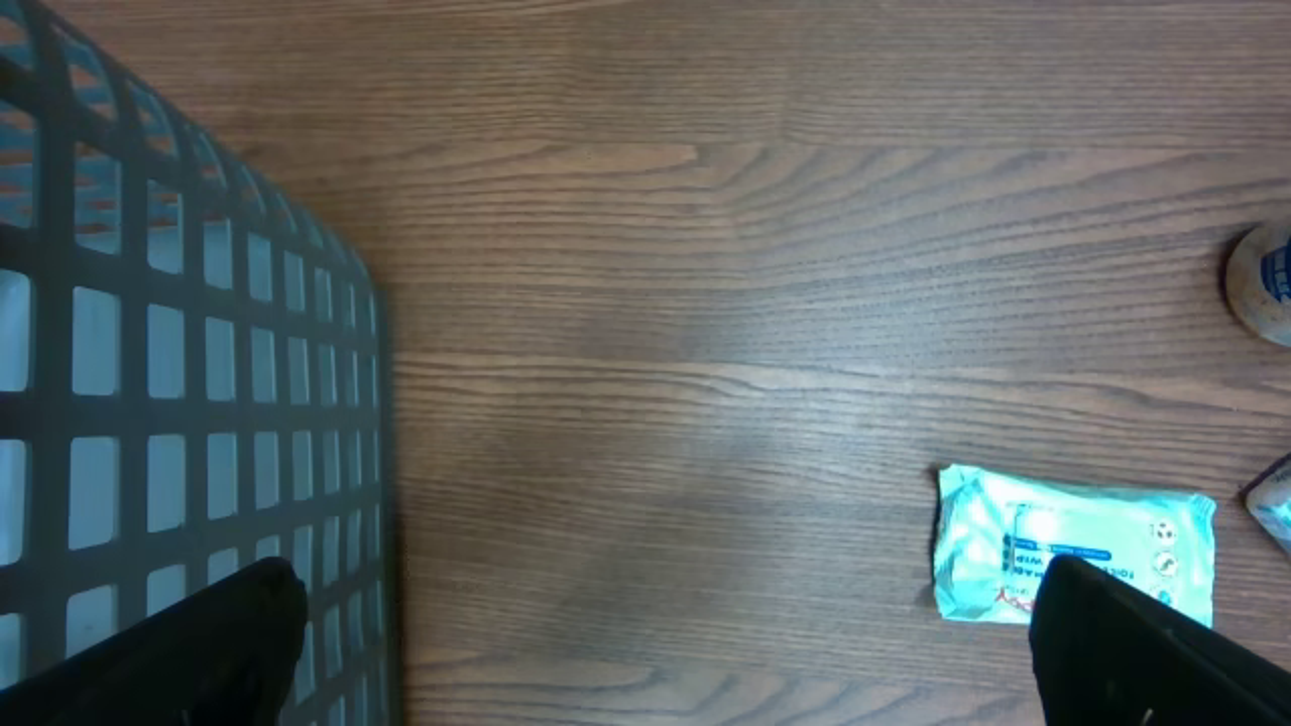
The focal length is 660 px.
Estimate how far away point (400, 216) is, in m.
0.380
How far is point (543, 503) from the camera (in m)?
0.359
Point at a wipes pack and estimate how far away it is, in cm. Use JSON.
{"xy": [1019, 521], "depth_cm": 31.2}
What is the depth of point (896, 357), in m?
0.347
